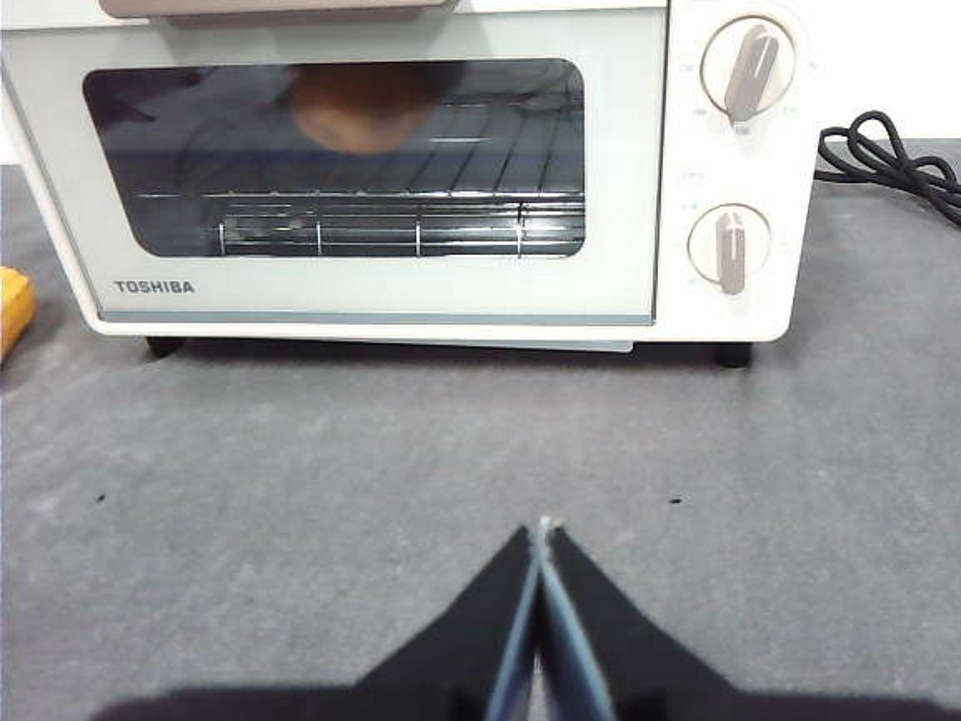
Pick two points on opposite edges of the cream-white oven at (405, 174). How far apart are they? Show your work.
True size ≈ 35.7 cm
Edge pixels: (27, 174), (810, 174)
Size in pixels = 810 - 27 = 783 px
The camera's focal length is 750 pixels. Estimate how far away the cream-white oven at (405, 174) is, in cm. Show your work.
Depth = focal length · true size / size in pixels = 750 · 35.7 / 783 = 34.2 cm
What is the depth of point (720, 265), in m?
0.34
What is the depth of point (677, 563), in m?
0.28
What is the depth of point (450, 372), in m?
0.40
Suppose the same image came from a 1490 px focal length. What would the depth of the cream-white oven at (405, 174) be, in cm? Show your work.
Depth = focal length · true size / size in pixels = 1490 · 35.7 / 783 = 67.9 cm
